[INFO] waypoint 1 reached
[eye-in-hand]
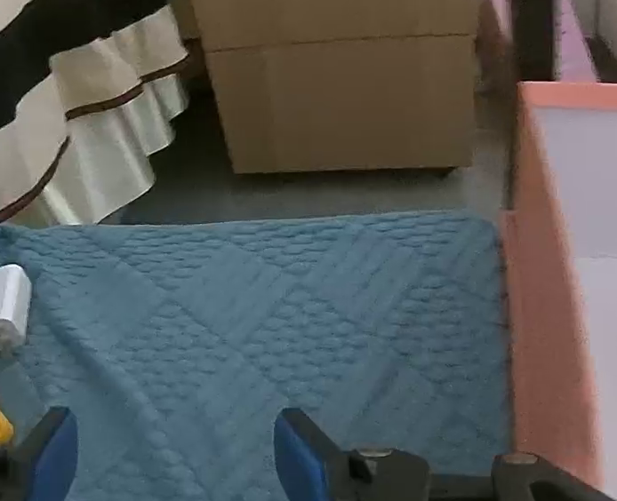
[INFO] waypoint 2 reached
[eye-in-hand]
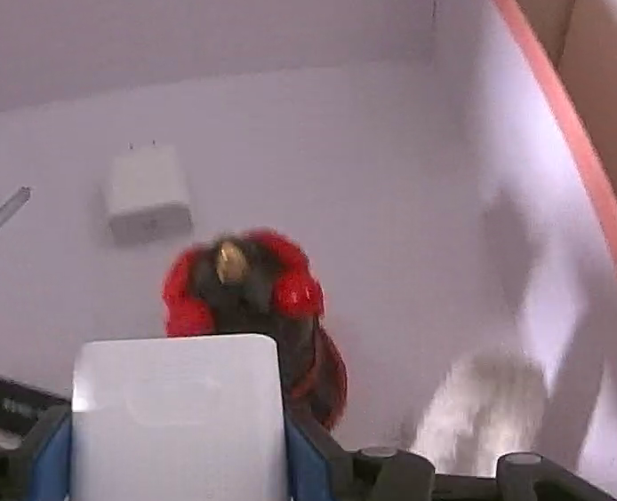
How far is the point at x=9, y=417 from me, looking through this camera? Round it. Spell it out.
Twenty-six centimetres

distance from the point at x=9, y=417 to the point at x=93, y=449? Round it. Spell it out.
Seventeen centimetres

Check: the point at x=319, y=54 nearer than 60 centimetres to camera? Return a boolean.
True

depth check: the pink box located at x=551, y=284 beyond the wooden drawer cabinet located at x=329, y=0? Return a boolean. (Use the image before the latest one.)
False

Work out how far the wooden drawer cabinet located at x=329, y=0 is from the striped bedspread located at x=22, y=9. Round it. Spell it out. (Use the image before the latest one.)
Forty-four centimetres

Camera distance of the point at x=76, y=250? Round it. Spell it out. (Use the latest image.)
Thirty-three centimetres

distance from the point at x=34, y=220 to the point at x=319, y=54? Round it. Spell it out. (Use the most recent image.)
Twenty centimetres

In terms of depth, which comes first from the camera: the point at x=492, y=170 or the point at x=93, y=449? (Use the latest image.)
The point at x=93, y=449

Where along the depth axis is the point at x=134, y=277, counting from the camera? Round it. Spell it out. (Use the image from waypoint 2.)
Thirty-two centimetres

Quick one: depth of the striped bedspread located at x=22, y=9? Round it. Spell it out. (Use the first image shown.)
Sixty centimetres

